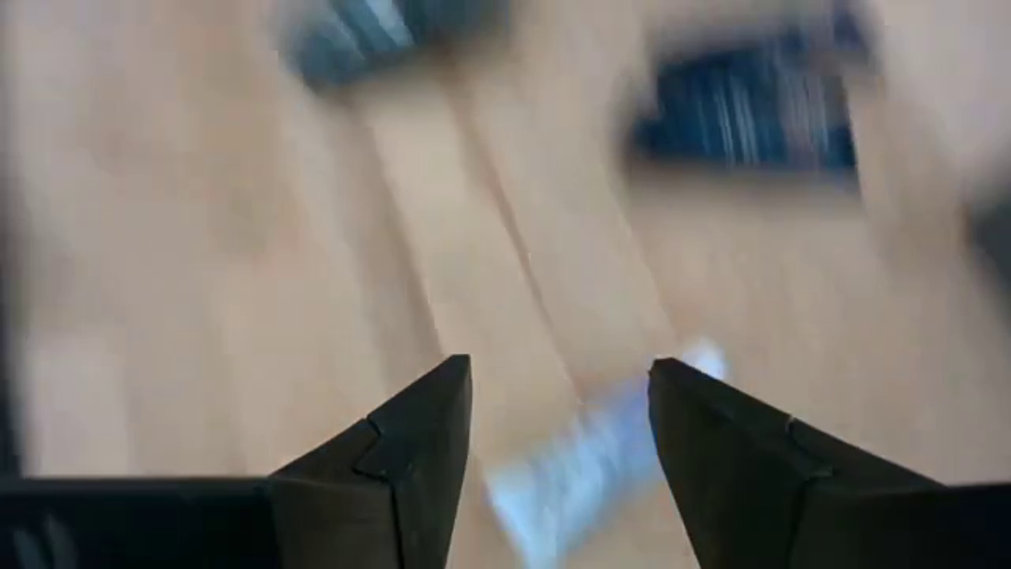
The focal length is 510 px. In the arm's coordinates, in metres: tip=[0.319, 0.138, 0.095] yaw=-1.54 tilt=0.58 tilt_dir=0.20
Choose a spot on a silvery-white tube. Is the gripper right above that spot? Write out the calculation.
Silvery-white tube: at (593, 451)
Spot straight below the gripper: (560, 385)
Error right in the image ≈ 0.012 m
Error up in the image ≈ -0.024 m
Image right, in the arm's axes = (cos(yaw), sin(yaw)) = (cos(-1.54), sin(-1.54)) = (0.031, -1.000)
Image up, in the arm's axes = (-sin(yaw), cos(yaw)) = (1.000, 0.031)
Move = error right · image right + error up · image up = 0.012 · (0.031, -1.000) + (-0.024) · (1.000, 0.031) = (-0.024, -0.013) m
Goal = tip + move = (0.319, 0.138) + (-0.024, -0.013) = (0.295, 0.125) m
Length of the move = √((-0.024)² + (-0.013)²) = 0.027 m
Lined up (within 0.02 m)? 0.027 ≥ 0.02, so no
